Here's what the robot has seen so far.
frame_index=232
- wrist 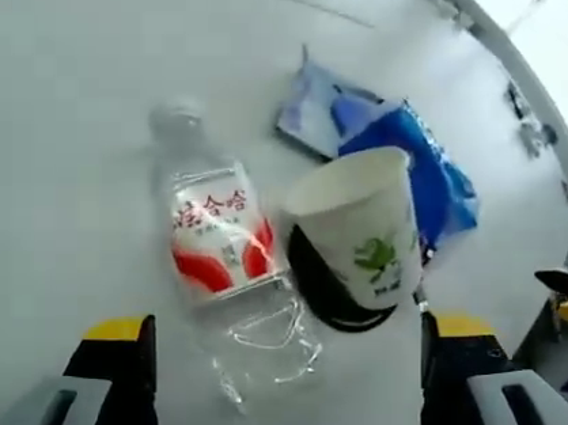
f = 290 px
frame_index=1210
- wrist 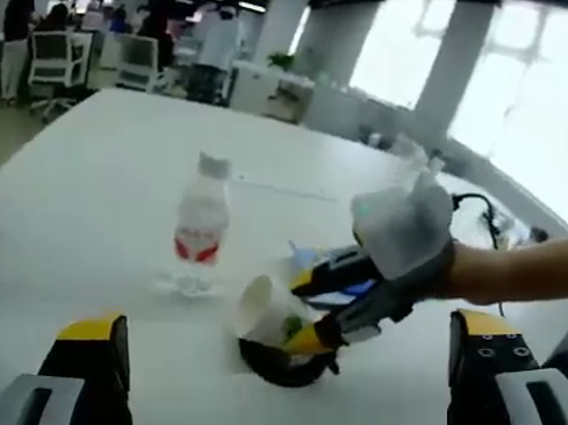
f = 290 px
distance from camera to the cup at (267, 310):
254 millimetres
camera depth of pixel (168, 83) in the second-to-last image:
201 millimetres
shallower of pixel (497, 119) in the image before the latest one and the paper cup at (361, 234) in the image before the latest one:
The paper cup at (361, 234) in the image before the latest one
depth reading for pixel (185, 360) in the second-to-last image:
140 millimetres
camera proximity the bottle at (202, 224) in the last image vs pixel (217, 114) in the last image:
The bottle at (202, 224) in the last image
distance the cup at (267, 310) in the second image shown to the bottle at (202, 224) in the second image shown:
102 millimetres
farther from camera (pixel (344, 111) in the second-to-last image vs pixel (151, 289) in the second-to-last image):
Pixel (344, 111) in the second-to-last image
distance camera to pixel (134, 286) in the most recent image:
302 millimetres
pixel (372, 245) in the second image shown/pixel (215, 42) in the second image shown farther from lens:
Pixel (215, 42) in the second image shown
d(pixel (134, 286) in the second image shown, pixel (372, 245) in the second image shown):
268 millimetres
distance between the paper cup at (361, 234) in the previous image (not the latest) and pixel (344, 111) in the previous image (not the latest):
158 millimetres
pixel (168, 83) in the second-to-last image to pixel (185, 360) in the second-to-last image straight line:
199 millimetres
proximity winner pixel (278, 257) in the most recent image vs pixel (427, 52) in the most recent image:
Pixel (278, 257) in the most recent image
